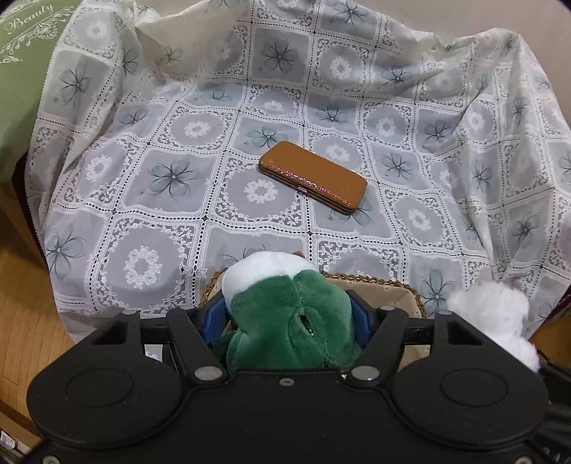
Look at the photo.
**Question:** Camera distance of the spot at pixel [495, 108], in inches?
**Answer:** 15.4

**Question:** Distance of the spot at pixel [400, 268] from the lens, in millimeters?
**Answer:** 306

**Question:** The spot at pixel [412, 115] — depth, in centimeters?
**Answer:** 49.1

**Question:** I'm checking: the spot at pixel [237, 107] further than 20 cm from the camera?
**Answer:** Yes

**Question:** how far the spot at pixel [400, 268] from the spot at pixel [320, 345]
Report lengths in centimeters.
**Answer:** 23.6

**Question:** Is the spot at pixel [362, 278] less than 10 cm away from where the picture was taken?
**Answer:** No

